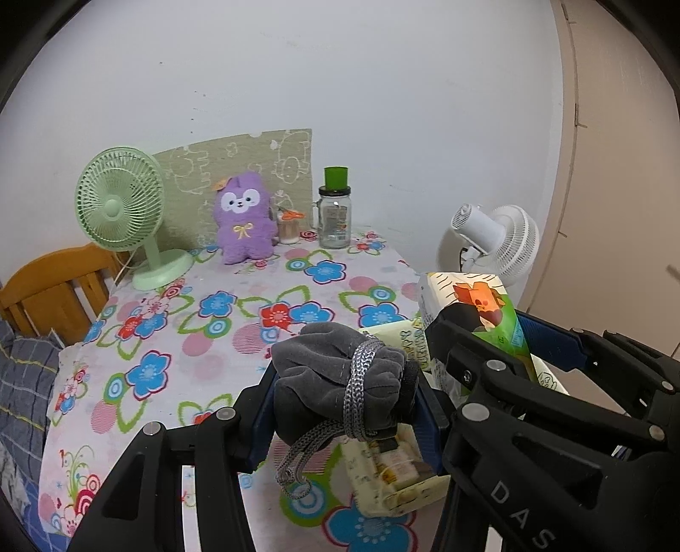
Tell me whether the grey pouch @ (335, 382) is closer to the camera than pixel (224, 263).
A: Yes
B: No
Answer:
A
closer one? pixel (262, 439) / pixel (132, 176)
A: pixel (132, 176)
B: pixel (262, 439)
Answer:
B
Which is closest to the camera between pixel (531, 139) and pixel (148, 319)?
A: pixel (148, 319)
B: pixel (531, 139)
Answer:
A
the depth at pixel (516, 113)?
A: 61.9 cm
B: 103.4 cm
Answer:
A
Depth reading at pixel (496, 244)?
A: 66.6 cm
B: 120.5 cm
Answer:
A
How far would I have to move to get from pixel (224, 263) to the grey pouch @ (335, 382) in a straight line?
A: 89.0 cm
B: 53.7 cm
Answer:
B
